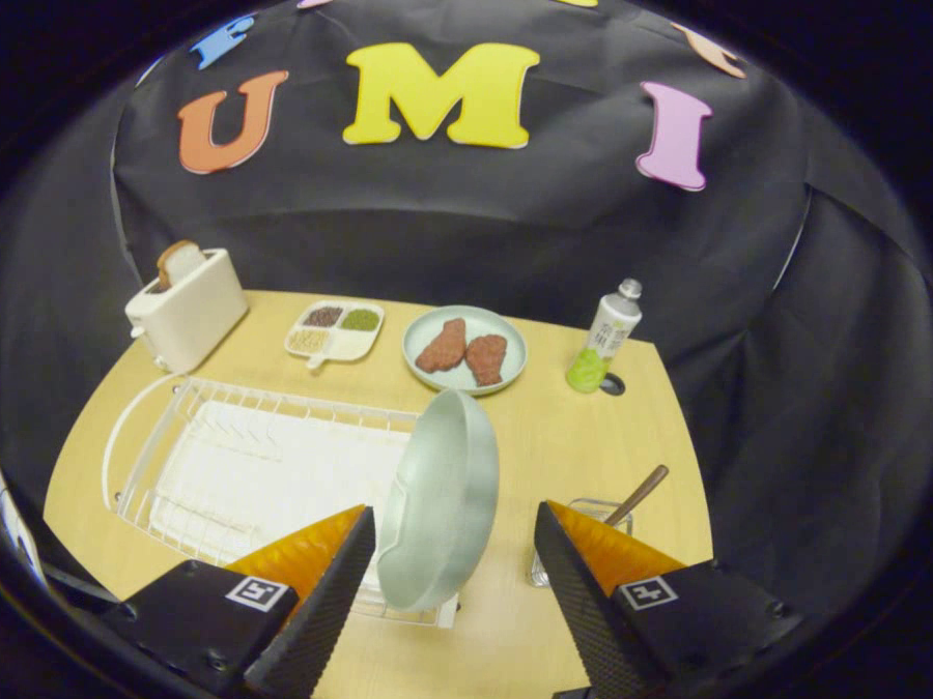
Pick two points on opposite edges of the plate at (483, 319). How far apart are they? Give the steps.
Physical span ≈ 21.6 cm
Opposite edges: (403, 338), (525, 360)
Apparent span = √((525 - 403)² + (360 - 338)²) = 124 px
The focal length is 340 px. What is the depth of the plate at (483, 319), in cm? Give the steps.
Depth = focal length × physical span / apparent span = 340 × 21.6 / 124 = 59.2 cm
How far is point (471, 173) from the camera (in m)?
0.514
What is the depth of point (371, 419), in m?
0.452
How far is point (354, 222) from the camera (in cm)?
60.5
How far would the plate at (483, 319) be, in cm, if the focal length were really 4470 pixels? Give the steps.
Depth = focal length × physical span / apparent span = 4470 × 21.6 / 124 = 778.6 cm
